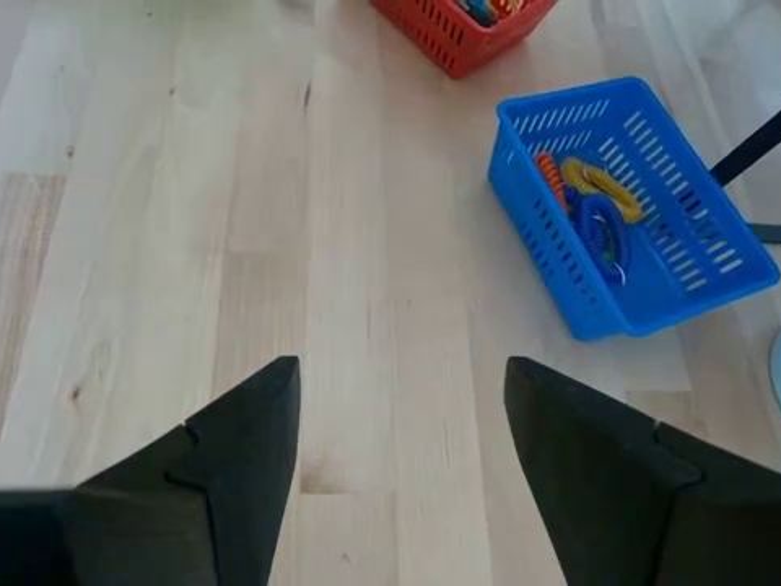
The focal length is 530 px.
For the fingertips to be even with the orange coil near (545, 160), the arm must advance 0.230 metres.
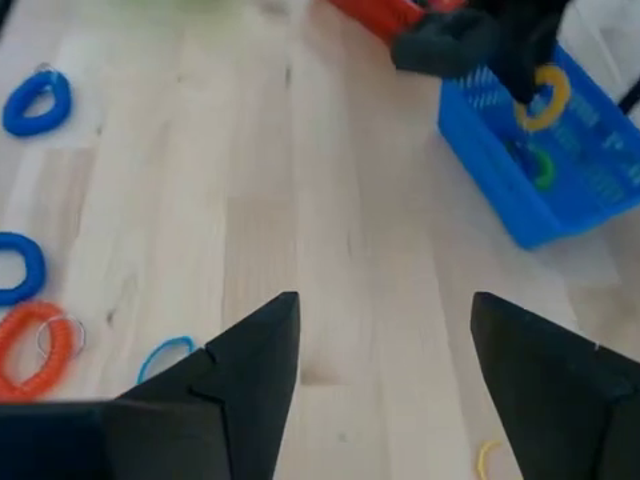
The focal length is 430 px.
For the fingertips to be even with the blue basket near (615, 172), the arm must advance 0.228 metres.
